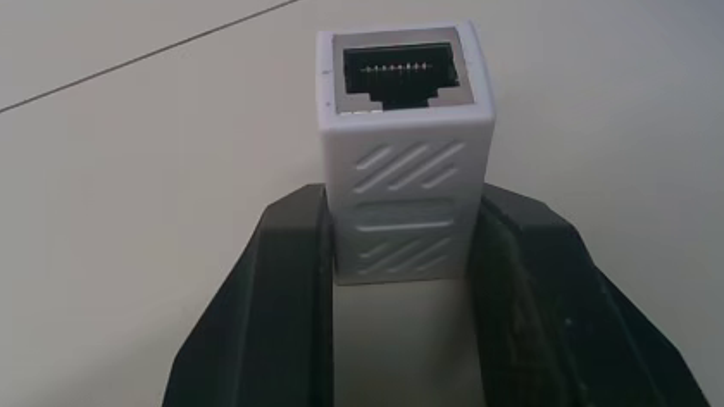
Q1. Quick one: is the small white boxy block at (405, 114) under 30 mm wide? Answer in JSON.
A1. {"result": true}

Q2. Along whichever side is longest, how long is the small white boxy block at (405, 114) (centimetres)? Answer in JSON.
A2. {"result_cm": 3.6}

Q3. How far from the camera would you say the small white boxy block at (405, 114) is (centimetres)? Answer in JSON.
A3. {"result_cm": 7.9}

